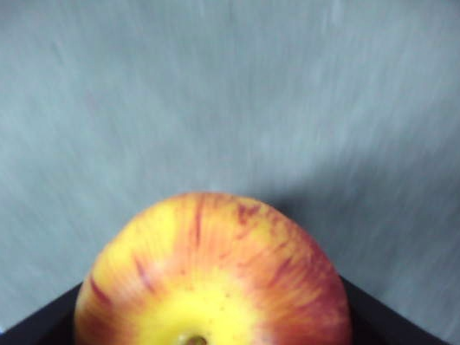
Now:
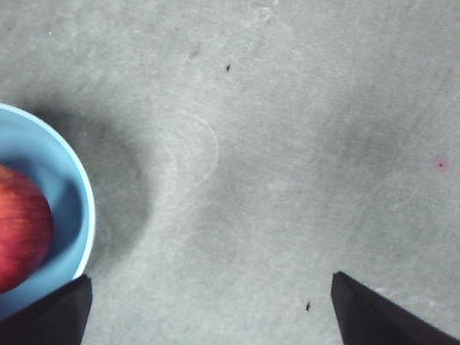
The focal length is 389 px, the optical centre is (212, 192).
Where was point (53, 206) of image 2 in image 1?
hidden
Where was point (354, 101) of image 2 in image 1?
out of view
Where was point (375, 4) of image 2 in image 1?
out of view
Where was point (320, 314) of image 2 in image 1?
out of view
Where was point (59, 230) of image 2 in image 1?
hidden
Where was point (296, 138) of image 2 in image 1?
out of view
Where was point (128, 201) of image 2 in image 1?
hidden
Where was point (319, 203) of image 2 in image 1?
out of view
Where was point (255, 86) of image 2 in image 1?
out of view
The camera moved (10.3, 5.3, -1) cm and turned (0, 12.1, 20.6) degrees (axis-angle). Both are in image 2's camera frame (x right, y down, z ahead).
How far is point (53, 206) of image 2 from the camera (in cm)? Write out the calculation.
Match in image 1: hidden, so can't triangulate
Depth by eye ~ 23.9 cm
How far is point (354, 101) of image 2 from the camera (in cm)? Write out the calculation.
Match in image 1: out of view, so can't triangulate
Depth by eye ~ 26.8 cm
